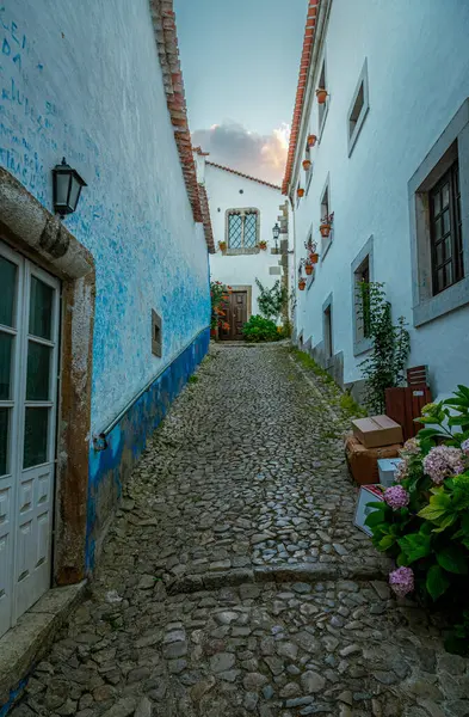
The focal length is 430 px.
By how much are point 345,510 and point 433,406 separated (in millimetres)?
1379

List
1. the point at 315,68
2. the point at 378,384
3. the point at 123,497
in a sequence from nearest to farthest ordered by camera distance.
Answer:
the point at 123,497 < the point at 378,384 < the point at 315,68

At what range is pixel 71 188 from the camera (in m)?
2.57

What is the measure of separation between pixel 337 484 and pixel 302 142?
1096 cm

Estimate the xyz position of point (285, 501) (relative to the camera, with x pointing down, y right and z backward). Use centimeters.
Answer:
(127, 46, -383)

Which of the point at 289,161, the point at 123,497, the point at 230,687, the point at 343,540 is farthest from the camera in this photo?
the point at 289,161

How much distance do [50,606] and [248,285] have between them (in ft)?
54.0

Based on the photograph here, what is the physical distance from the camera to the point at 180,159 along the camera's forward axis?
25.9ft

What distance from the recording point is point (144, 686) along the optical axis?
207cm

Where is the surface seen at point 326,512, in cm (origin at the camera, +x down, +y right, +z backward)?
(128, 77, -357)

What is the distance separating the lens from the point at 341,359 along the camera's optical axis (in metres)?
7.41

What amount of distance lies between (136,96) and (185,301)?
441cm

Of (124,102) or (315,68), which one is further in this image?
(315,68)

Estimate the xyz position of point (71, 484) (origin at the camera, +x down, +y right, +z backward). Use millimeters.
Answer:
(831, -1079, -2834)

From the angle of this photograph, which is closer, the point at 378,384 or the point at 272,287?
the point at 378,384

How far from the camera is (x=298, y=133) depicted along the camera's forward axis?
1230 cm

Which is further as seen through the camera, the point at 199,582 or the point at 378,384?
the point at 378,384

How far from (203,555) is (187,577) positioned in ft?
0.92

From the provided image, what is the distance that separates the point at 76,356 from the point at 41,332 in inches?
12.9

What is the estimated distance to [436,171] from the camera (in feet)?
12.7

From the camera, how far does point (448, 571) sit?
7.07 ft

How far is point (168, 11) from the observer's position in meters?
5.50

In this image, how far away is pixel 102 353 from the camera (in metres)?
3.54
